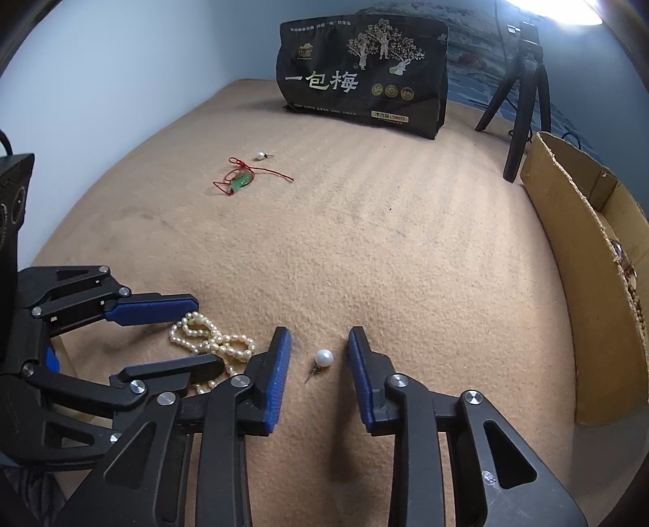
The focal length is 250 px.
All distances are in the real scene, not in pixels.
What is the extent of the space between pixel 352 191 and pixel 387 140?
0.105m

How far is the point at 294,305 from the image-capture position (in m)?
0.137

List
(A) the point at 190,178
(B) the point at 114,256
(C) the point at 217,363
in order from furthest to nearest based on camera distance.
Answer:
(A) the point at 190,178, (B) the point at 114,256, (C) the point at 217,363

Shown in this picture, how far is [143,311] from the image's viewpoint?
0.116 meters

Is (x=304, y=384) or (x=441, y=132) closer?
(x=304, y=384)

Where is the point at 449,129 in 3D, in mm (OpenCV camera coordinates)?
(174, -188, 263)

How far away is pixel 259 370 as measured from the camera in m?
0.087

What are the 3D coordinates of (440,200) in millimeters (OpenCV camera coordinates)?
(97, -55, 177)

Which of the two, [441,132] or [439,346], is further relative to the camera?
[441,132]

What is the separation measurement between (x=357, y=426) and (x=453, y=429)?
0.158 feet

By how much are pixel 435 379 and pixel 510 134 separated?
38.9 centimetres

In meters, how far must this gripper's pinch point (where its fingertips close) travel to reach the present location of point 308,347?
0.010

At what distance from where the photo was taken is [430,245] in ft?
0.499

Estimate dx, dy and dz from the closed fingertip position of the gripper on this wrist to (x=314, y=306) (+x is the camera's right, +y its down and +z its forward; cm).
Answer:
(-0.4, -1.6, 0.6)

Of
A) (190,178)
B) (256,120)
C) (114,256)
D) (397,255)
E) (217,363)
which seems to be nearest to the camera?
(217,363)

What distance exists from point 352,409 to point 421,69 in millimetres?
313

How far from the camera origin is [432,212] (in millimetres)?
170

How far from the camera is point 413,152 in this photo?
0.224 metres

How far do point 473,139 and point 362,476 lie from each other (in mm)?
360

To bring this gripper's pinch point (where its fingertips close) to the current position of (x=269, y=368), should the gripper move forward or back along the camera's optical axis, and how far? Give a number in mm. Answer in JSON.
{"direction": "back", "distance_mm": 42}

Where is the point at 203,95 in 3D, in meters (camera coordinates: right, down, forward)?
(-0.272, -0.408, 0.433)

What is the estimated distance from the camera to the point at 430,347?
0.114 metres

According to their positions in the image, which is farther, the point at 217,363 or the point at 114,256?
the point at 114,256

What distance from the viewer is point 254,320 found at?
134 millimetres

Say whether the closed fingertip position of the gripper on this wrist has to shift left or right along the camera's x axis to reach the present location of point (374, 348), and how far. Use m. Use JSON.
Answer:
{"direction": "right", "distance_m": 0.027}

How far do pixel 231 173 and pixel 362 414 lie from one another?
0.781ft

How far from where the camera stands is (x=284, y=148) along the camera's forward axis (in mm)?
246
